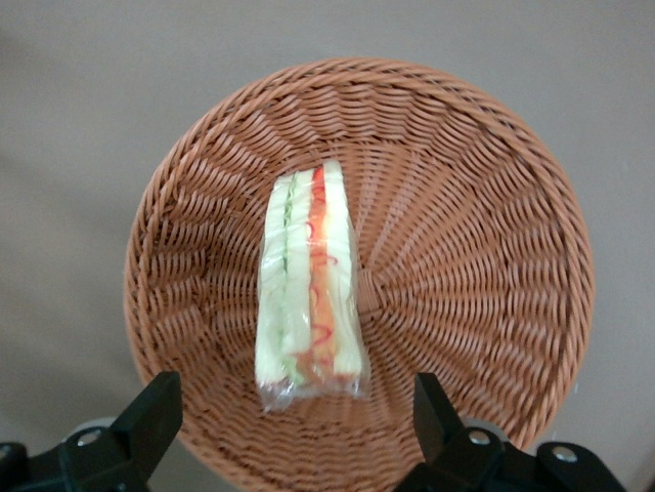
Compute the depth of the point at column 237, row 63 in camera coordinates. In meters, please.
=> 0.281 meters.
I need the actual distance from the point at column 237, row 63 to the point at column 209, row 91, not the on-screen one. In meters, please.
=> 0.029 meters.
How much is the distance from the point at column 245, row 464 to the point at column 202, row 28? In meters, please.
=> 0.303 meters.
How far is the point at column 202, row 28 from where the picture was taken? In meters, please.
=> 0.278 meters.
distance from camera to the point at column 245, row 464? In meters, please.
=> 0.267 meters.
